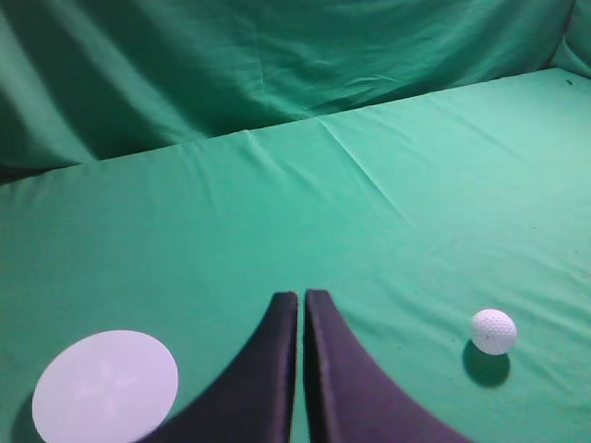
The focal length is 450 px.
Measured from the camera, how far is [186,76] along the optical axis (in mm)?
705

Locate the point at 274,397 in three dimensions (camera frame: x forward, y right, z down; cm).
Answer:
(7.1, -0.3, 3.0)

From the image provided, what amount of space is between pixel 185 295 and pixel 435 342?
0.260m

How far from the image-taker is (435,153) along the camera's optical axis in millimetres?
699

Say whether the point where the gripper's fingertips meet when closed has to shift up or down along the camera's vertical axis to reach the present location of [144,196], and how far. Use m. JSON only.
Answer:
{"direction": "up", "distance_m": 0.045}

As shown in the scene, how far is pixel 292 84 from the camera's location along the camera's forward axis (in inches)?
30.77

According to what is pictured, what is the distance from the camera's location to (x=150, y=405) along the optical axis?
15.39 inches

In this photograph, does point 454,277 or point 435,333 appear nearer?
point 435,333

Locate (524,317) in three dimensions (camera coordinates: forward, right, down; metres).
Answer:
(0.456, 0.227, 0.112)

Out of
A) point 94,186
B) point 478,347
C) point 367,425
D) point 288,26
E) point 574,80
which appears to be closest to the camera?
point 367,425

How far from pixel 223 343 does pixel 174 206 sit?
0.779 feet

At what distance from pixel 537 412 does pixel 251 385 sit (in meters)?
0.396

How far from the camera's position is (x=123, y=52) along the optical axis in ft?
2.119

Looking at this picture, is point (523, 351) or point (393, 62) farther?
point (393, 62)

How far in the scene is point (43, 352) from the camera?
0.441m

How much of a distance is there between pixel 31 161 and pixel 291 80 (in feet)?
1.379

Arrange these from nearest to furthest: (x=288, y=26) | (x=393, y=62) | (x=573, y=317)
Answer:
(x=573, y=317) → (x=288, y=26) → (x=393, y=62)

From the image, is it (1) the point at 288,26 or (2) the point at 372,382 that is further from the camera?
(1) the point at 288,26

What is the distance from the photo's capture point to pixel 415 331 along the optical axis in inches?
17.55

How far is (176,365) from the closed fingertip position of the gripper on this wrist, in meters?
0.346

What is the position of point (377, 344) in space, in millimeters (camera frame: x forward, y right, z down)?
(436, 78, 133)

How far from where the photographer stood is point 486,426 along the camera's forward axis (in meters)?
0.373

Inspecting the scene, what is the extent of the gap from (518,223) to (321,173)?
0.877 feet

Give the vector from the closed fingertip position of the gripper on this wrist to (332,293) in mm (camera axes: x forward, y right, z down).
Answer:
(367, 38, 62)

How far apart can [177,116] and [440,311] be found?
0.504m

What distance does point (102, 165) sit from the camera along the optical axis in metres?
0.699

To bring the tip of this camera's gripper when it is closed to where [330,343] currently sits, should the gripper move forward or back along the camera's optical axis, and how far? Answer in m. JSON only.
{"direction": "back", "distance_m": 0.031}
